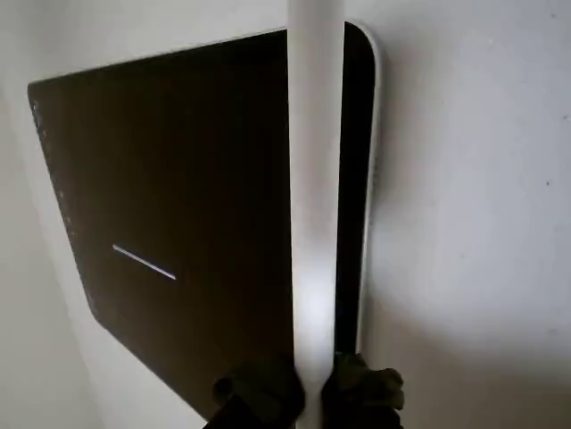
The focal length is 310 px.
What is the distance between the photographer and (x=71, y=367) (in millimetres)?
431

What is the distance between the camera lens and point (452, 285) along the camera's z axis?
2.84 inches

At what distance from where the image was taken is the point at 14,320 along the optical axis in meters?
0.380

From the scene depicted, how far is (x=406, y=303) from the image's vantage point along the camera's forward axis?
81 millimetres

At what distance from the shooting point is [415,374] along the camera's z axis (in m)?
0.087

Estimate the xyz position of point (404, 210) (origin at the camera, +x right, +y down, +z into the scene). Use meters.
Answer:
(0.034, -0.006, 0.074)

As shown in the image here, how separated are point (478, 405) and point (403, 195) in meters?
0.056

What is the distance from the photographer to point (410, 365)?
87mm

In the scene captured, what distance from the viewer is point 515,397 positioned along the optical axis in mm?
70

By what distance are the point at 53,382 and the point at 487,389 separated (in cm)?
51.1

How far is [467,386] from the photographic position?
0.078 meters

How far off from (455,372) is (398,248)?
0.113ft

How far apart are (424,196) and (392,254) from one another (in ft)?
0.056

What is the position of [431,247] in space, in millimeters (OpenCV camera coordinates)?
(40, 3, 73)

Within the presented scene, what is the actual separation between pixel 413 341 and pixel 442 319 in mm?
12

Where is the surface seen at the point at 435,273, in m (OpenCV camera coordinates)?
(0.042, 0.009, 0.074)

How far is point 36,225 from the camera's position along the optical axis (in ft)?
1.216
